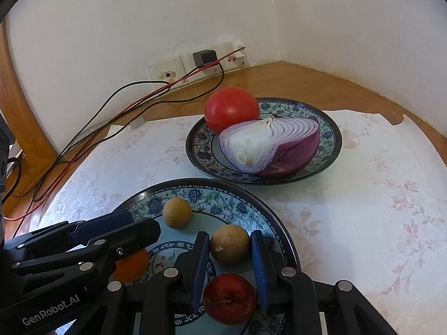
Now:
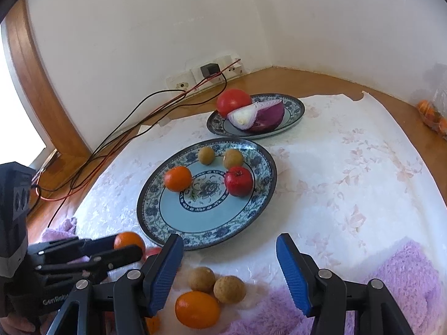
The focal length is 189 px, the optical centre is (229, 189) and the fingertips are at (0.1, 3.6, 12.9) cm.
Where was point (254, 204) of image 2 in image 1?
out of view
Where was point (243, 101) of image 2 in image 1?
[246, 109]
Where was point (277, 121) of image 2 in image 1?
[306, 162]
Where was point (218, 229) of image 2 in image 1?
out of view
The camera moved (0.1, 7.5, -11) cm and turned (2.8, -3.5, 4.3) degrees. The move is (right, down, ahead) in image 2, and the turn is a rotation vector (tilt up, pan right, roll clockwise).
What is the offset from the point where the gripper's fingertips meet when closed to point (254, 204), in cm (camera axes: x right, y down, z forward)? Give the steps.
Same point in image 1: out of view, so can't triangulate
Depth by eye ≈ 18.9 cm
Right of the camera = (x − centre x) × depth / focal length = (254 − 229) × 18.9 / 189 = 2.5 cm
Down from the camera = (y − centre y) × depth / focal length = (204 − 189) × 18.9 / 189 = 1.5 cm
Offset = (right, down, depth) − fingertips = (2.5, 1.5, 18.9) − (0.1, 3.6, 12.9) = (2.4, -2.1, 6.0) cm
Would the fingertips close on that exact spot? no
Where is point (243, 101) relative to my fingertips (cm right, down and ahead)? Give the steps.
Same point in image 1: (246, 109)
Lens distortion: too large to triangulate
Depth by eye ≈ 30.4 cm
Right of the camera ≈ 2.4 cm
Down from the camera ≈ -15.4 cm
Offset = (right, down, depth) − fingertips = (2.4, -15.4, 30.4) − (0.1, 3.6, 12.9) = (2.3, -19.0, 17.5) cm
Would the fingertips close on that exact spot? no
